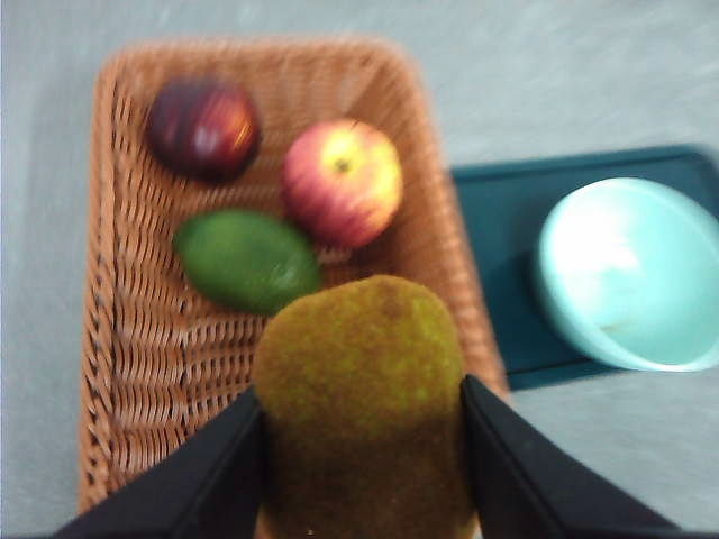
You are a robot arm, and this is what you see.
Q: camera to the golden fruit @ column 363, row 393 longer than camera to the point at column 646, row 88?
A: Nope.
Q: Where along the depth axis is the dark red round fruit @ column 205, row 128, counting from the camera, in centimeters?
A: About 28.8 centimeters.
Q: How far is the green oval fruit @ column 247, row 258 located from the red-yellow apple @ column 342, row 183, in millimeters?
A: About 64 millimeters apart.
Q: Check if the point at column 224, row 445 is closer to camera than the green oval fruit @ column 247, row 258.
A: Yep.
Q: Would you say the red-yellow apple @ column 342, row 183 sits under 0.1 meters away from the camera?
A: Nope.
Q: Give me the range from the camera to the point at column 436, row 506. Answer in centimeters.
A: Roughly 9.5 centimeters.
